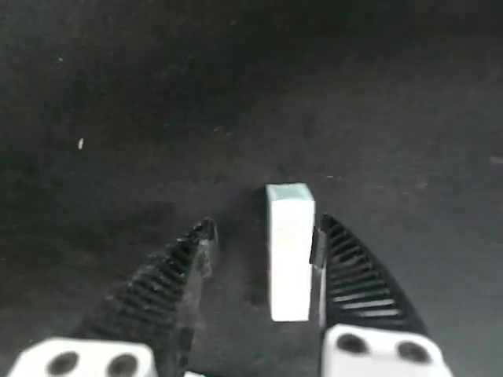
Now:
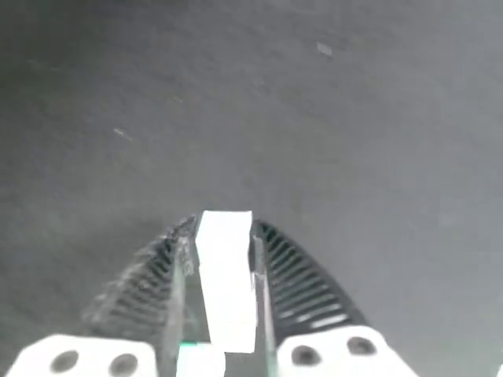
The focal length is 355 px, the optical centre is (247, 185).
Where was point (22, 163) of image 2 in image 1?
[175, 213]
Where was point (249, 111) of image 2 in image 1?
[399, 204]
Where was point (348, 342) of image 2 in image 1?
on the gripper
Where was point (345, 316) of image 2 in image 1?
on the gripper
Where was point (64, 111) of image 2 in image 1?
[226, 176]
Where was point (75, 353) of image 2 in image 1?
on the gripper
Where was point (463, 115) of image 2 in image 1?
out of view
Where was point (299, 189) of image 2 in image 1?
[420, 284]
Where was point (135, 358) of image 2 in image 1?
on the gripper
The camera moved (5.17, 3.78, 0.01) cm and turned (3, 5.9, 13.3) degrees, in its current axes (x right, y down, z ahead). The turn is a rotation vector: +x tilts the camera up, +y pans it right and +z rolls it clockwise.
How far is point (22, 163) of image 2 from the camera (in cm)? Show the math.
Match in image 1: (175, 213)
Lens distortion: small
With the camera's turn undone = (175, 213) rotated by (-3, -5.9, -13.3) degrees = (147, 253)
Disparity in x = 147 - 22 = 125 px
Pixels from centre = 147 - 247 = -100 px
Depth = (focal length × move right - pixels from centre × move ahead) / disparity = (355 × 5.17 - (-100) × 0.01) / 125 = (1835.35 - (-1)) / 125 = 1836.35 / 125 = 14.7 cm
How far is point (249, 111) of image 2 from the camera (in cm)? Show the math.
Match in image 1: (399, 204)
Lens distortion: small
With the camera's turn undone = (399, 204) rotated by (-3, -5.9, -13.3) degrees = (360, 191)
Disparity in x = 360 - 249 = 111 px
Pixels from centre = 360 - 247 = 113 px
Depth = (focal length × move right - pixels from centre × move ahead) / disparity = (355 × 5.17 - 113 × 0.01) / 111 = (1835.35 - 1.13) / 111 = 1834.22 / 111 = 16.5 cm
